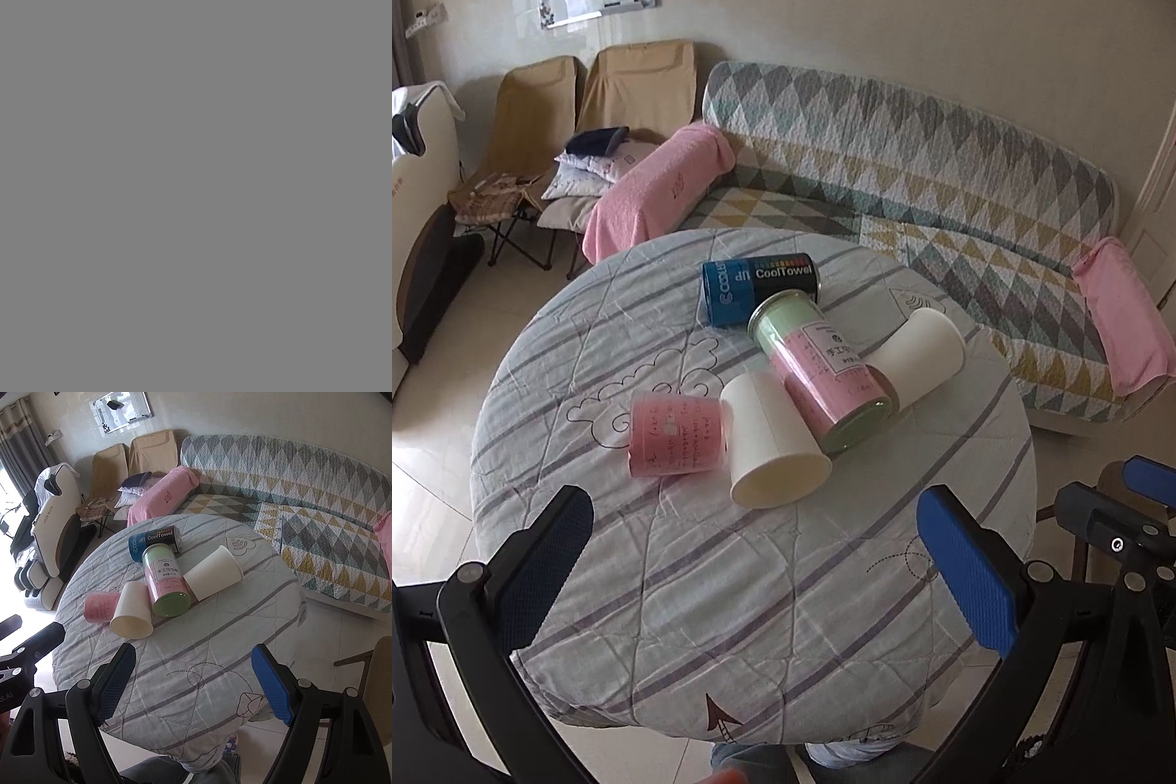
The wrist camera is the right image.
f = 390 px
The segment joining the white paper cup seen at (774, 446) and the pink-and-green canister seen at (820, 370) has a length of 8 cm.
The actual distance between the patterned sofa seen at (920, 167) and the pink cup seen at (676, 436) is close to 126 cm.
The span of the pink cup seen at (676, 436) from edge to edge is 7 cm.
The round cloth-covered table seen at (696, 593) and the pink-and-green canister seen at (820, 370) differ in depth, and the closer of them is the round cloth-covered table.
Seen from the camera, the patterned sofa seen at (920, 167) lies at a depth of 109 cm.
